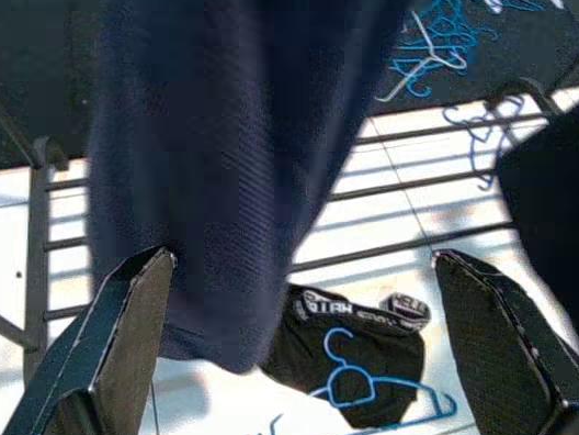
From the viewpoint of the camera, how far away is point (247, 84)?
7.9 cm

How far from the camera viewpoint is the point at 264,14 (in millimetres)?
74

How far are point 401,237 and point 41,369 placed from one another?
86.5cm

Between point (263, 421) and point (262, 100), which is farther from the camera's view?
point (263, 421)

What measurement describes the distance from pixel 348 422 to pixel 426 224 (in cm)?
40.6

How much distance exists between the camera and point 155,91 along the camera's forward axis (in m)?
0.081

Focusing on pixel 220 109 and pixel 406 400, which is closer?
pixel 220 109

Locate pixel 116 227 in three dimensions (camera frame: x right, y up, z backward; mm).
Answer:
(-46, -3, -117)

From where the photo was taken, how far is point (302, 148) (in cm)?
9.6

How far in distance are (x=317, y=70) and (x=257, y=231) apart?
0.037 m

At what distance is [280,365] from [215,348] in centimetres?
65.1

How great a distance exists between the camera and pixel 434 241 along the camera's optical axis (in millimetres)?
877

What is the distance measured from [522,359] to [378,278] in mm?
792

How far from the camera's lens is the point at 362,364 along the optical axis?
763mm

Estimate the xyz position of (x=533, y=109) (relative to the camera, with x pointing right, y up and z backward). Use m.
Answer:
(0.599, 0.266, -1.096)

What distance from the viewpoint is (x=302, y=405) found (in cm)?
73.3

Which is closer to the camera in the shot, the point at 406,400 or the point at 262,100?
the point at 262,100

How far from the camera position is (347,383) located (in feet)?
2.459

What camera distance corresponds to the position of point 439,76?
1.113 m

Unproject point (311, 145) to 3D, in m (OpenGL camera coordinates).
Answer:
(0.005, 0.016, -0.097)

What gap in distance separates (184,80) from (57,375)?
2.02 inches
